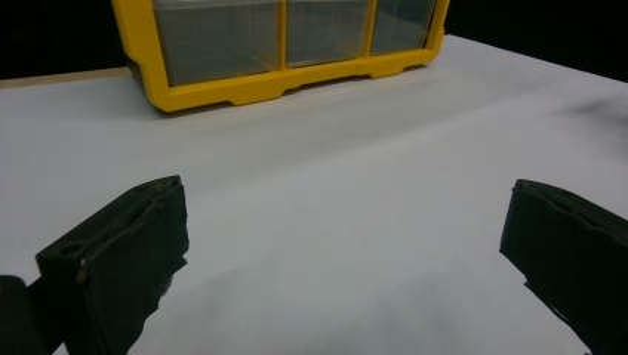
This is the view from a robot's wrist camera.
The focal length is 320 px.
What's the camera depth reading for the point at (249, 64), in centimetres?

32.0 centimetres, roughly.

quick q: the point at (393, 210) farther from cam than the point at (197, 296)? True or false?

true

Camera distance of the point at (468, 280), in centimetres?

I'd say 17.1 centimetres.

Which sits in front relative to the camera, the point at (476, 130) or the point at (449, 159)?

That's the point at (449, 159).

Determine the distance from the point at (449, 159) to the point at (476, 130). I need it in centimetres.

Somewhere around 7.2 centimetres.

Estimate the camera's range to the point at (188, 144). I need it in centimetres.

It's about 25.6 centimetres away.

